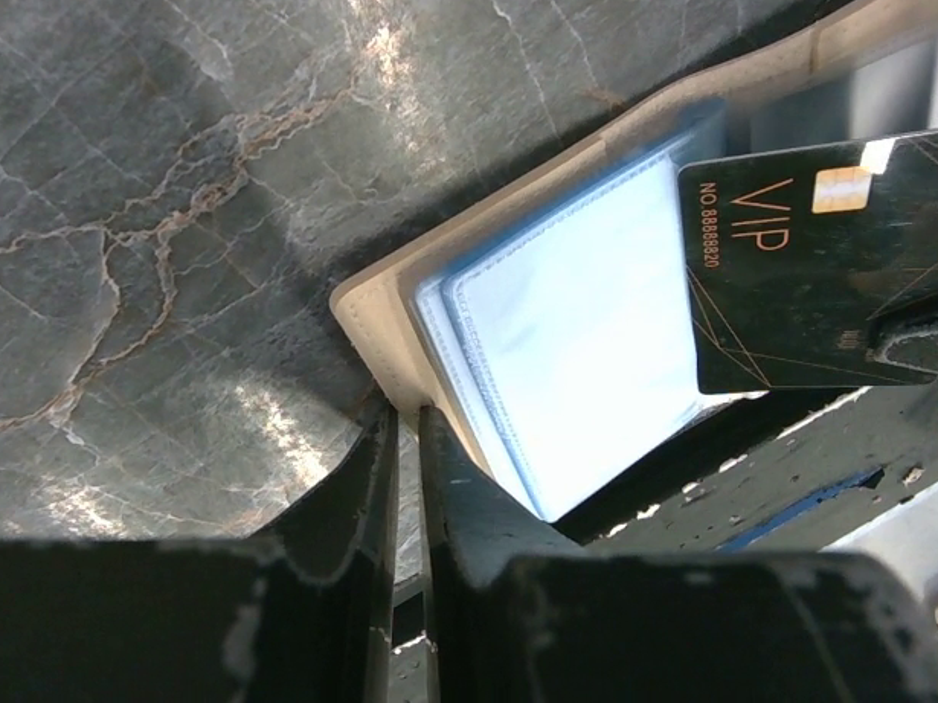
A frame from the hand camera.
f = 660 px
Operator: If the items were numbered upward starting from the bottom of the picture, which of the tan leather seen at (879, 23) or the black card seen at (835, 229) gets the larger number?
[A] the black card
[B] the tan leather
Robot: [B] the tan leather
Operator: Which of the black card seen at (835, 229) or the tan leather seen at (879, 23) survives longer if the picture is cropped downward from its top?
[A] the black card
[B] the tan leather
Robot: [A] the black card
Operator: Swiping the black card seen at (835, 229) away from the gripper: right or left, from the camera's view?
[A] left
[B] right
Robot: [B] right
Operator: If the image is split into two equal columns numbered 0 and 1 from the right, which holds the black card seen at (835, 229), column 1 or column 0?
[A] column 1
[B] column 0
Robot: [B] column 0
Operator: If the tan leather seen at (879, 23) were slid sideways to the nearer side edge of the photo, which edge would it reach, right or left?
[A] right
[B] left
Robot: [A] right
